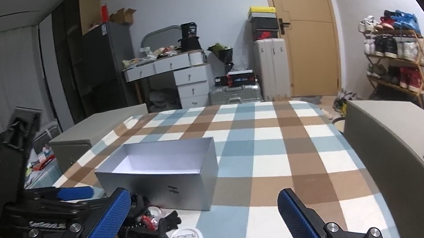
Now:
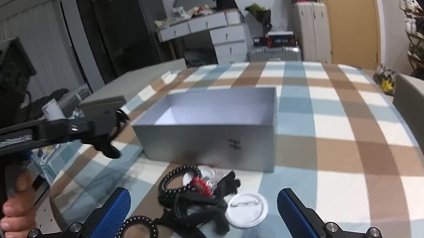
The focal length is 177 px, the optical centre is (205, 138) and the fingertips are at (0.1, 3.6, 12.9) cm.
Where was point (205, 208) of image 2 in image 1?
out of view
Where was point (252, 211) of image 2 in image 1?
out of view
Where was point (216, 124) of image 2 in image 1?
[162, 174]
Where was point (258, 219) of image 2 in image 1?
out of view
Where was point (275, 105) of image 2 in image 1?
[209, 154]
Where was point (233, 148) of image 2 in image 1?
[173, 193]
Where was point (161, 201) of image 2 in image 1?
[119, 234]
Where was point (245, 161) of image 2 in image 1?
[185, 203]
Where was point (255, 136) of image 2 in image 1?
[189, 183]
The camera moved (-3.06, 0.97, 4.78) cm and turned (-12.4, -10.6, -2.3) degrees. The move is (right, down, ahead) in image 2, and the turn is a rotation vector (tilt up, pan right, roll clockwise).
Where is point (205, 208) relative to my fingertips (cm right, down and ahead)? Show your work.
Match in image 1: out of view, so can't triangulate
Depth ≈ 15.5 cm
Right of the camera ≈ 0.0 cm
Down from the camera ≈ 6.5 cm
From the fingertips = (right, down, depth) - fingertips = (0.0, 6.5, 15.5) - (0.1, 3.6, 12.9) = (-0.1, 2.9, 2.6) cm
Between the fingers? no
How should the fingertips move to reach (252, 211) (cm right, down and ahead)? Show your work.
Match in image 1: out of view, so can't triangulate
Depth ≈ 15.4 cm
Right of the camera ≈ 4.5 cm
Down from the camera ≈ 7.0 cm
From the fingertips = (right, down, depth) - fingertips = (4.5, 7.0, 15.4) - (0.1, 3.6, 12.9) = (4.4, 3.4, 2.5) cm
Between the fingers? no
